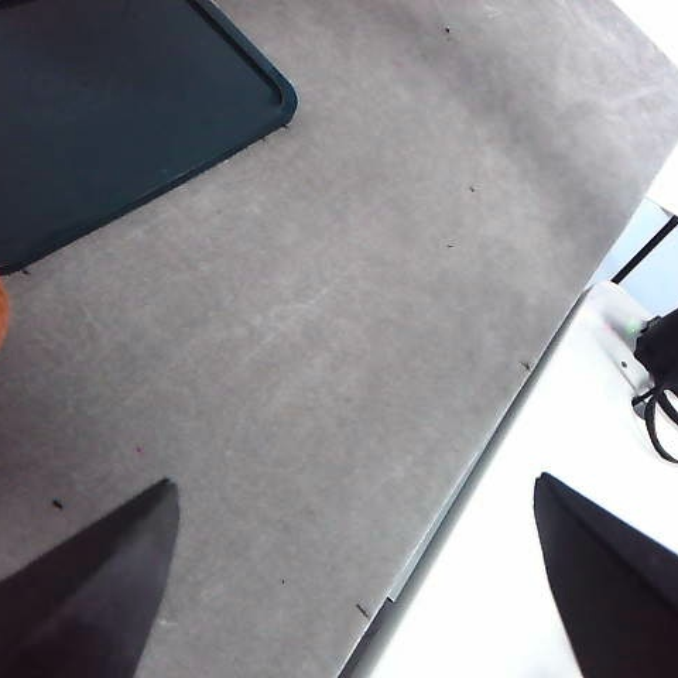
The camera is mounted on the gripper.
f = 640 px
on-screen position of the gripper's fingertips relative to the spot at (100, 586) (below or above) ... Above.
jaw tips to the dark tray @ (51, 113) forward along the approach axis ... 29.7 centimetres.
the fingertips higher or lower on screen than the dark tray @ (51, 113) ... Lower.
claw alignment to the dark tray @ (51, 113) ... 18.1 centimetres to the left and 6.3 centimetres up.
